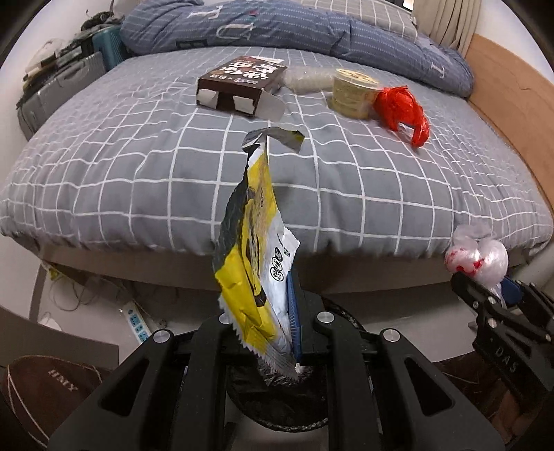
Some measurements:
quick q: the spot at (190, 120) under 5.6 inches from the cam? Return a boolean.
false

I'm trying to figure out if the spot at (133, 125) or the spot at (294, 284) is closer to the camera. Which?
the spot at (294, 284)

distance from the spot at (385, 118) to the spot at (222, 55)?
about 23.5 inches

How far away from the viewer does the spot at (282, 44) sit?
about 24.8 inches

